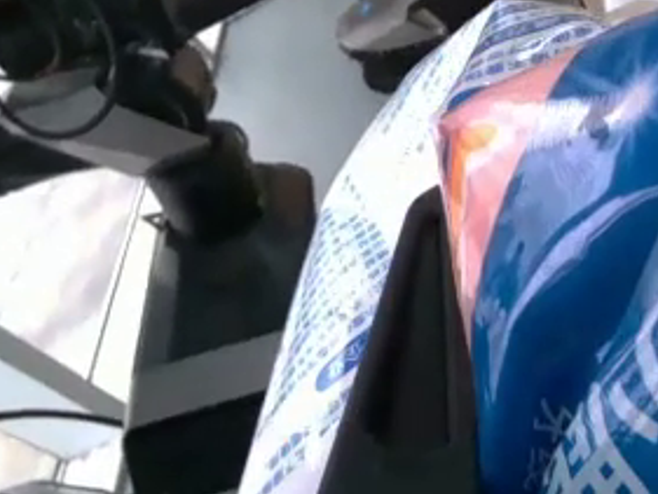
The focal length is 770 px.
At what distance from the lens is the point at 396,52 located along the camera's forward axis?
2116mm

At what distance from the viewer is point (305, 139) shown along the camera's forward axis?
7.817ft

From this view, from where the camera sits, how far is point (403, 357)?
0.085 m

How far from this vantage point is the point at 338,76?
2531 mm

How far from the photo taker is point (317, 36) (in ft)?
9.281

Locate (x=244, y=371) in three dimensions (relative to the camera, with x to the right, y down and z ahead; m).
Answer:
(-0.057, 0.087, 0.549)

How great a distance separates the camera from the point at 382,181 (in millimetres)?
131

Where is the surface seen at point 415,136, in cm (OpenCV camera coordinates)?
(1.5, -1.8, 12.8)

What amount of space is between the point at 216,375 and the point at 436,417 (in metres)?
0.492

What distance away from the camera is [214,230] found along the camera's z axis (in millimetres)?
643

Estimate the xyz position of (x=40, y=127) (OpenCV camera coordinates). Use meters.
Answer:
(-0.197, -0.083, 0.563)

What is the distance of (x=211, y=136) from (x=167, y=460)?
24.2 centimetres

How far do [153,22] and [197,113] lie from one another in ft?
0.249

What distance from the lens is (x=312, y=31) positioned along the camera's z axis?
112.99 inches

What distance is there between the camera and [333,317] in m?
0.126
